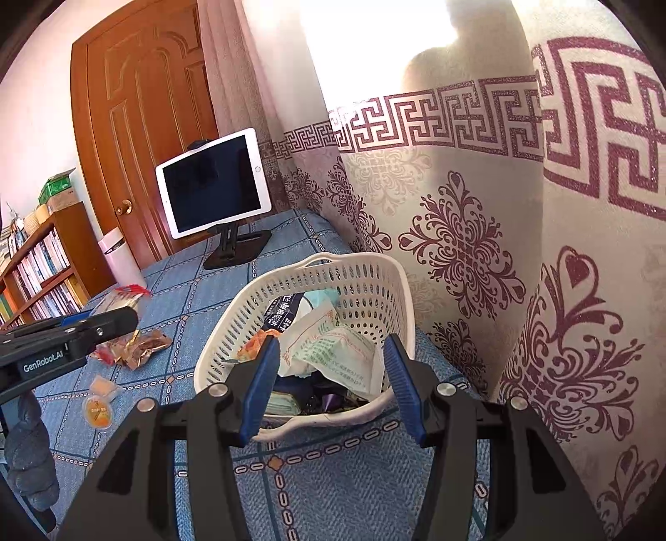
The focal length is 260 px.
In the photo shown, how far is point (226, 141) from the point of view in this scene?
40.2 cm

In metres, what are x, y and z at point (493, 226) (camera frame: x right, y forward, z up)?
(0.117, 0.156, 0.035)

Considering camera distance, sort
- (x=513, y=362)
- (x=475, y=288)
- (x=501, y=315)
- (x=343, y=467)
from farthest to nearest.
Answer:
(x=475, y=288), (x=501, y=315), (x=343, y=467), (x=513, y=362)

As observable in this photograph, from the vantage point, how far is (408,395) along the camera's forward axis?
0.256 ft

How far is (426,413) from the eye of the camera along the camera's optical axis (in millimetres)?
68

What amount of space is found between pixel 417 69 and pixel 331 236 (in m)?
0.347

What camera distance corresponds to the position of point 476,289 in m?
0.208

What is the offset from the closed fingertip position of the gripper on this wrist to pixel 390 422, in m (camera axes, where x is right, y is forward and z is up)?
(0.043, 0.036, -0.074)

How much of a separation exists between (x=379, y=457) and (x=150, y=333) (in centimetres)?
38.6

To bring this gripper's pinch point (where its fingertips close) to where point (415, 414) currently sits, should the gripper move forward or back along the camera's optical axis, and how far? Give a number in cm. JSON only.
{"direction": "back", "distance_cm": 6.0}

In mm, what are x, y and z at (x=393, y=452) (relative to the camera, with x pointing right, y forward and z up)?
(43, 144, -125)

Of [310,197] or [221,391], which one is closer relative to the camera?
[221,391]

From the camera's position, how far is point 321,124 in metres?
0.403

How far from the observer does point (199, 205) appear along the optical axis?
44.6 centimetres

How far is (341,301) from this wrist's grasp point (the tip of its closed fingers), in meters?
0.130

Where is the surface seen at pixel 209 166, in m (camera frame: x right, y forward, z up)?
(-0.233, 0.419, 0.206)

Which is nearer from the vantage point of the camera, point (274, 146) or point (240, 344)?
point (240, 344)

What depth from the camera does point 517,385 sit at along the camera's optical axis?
10.7cm

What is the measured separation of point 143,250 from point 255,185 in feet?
3.063

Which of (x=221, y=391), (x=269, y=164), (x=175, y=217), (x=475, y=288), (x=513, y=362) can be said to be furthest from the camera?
(x=269, y=164)

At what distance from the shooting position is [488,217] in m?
0.157

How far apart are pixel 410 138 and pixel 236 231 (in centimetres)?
42.4

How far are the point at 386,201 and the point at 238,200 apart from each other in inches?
12.59

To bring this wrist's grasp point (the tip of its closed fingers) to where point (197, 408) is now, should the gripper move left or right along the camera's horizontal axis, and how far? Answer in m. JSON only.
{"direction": "left", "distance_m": 0.043}

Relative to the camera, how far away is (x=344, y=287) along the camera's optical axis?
0.843 feet

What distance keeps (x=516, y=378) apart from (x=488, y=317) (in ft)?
0.334
